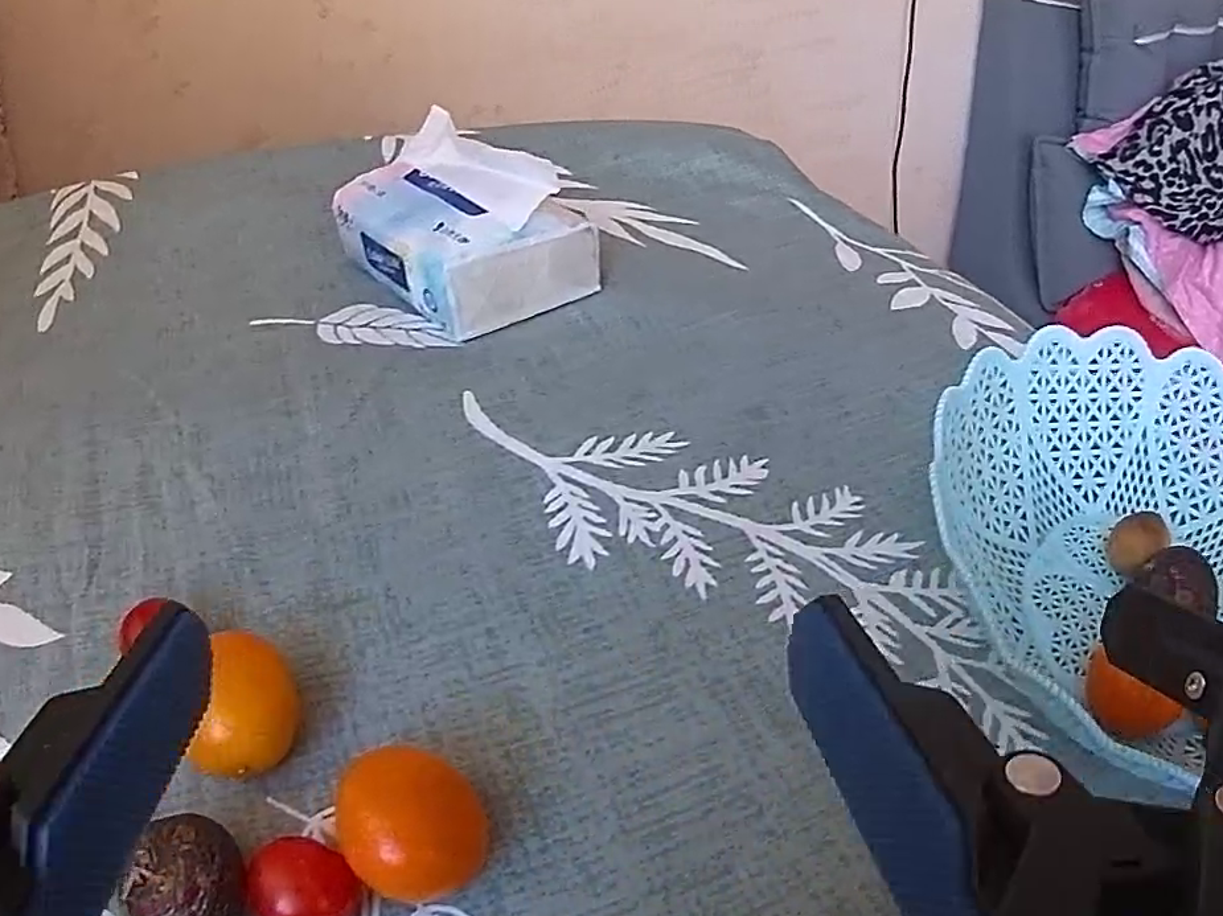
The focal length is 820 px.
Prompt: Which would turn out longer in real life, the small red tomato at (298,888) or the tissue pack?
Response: tissue pack

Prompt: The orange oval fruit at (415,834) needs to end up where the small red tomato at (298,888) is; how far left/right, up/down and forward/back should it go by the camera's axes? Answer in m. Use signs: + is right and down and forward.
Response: (-0.028, 0.013, -0.008)

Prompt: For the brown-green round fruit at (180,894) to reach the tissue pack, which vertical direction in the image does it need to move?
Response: up

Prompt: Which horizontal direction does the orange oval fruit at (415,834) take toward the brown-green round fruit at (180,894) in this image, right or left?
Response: left

